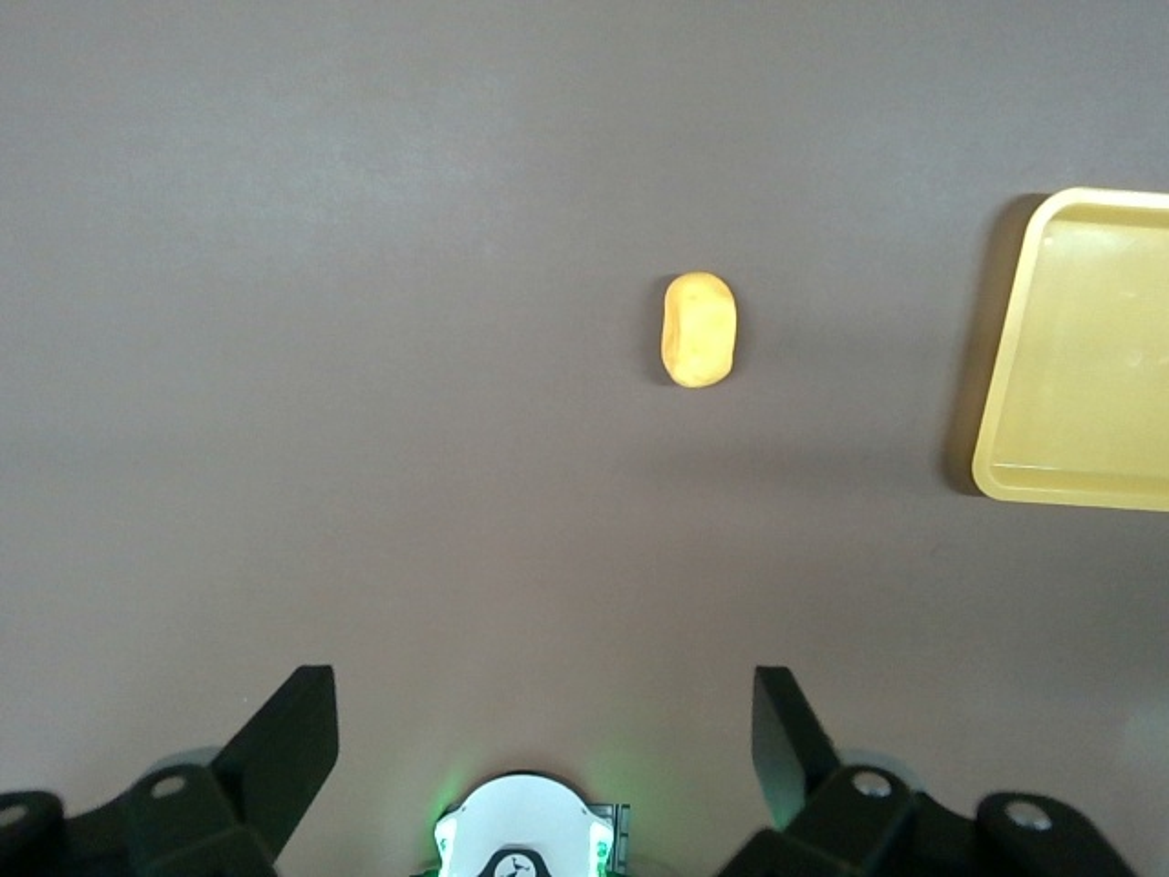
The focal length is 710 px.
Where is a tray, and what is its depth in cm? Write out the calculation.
Location: (1073, 433)
Edges: (1071, 190), (1071, 503)
Size in the image = 503 - 190 = 313 px
Real size ~ 26.6 cm
Distance = focal length * real size / size in the image = 710 * 26.6 / 313 = 60.3 cm
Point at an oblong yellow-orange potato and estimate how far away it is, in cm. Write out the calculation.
Location: (700, 320)
Edges: (698, 273), (698, 386)
Size in the image = 386 - 273 = 113 px
Real size ~ 9.0 cm
Distance = focal length * real size / size in the image = 710 * 9.0 / 113 = 56.5 cm
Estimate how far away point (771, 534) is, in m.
0.656
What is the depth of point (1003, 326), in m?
0.584
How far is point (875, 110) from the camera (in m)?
0.555
